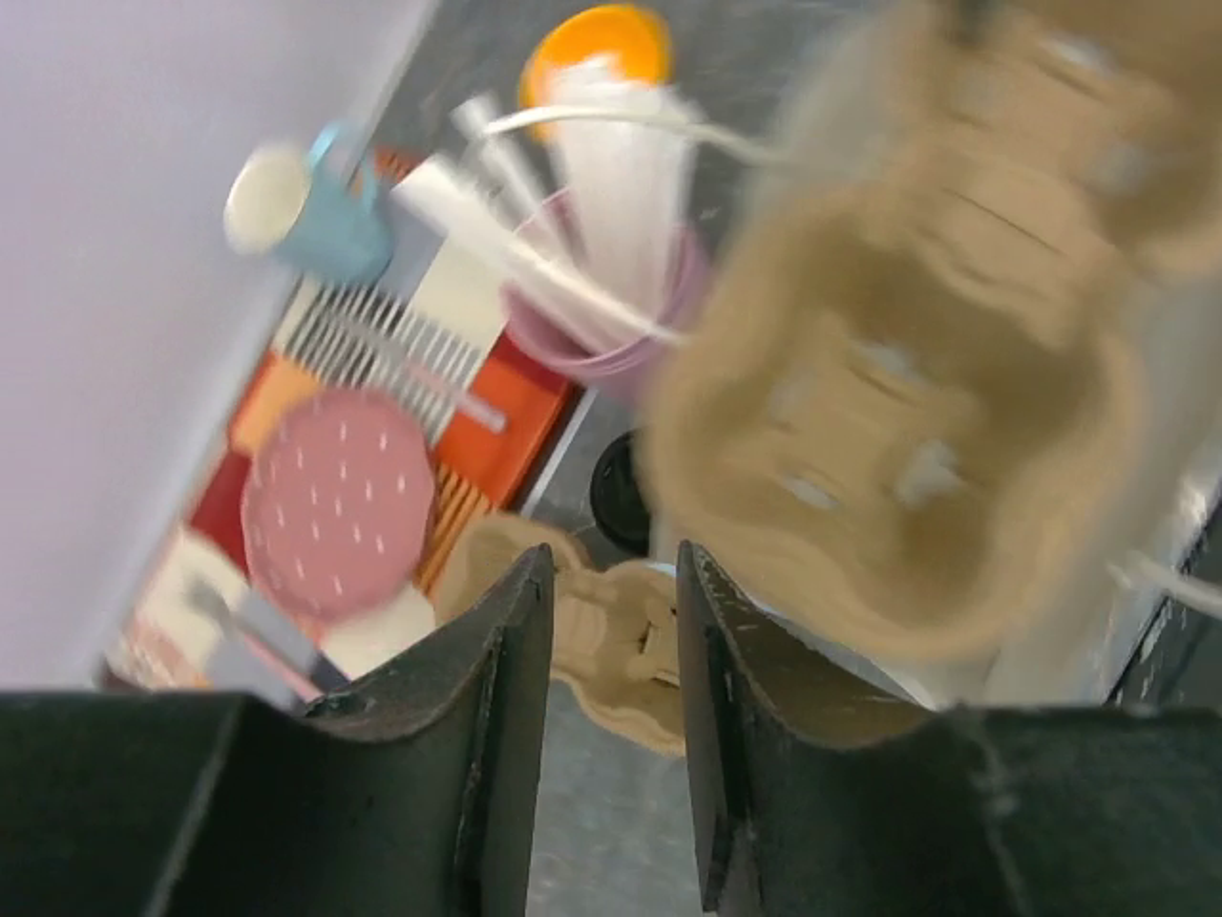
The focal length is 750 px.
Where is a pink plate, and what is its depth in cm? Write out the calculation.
Location: (337, 497)
Endpoints: (338, 390), (338, 618)
Apparent span = 618 - 390 = 228 px
Real span ≈ 18.6 cm
Distance = focal length × real span / apparent span = 750 × 18.6 / 228 = 61.2 cm
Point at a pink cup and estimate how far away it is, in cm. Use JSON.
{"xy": [621, 371], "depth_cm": 39.6}
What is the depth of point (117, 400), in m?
0.641
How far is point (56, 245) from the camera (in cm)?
55.5
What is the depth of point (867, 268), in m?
0.193
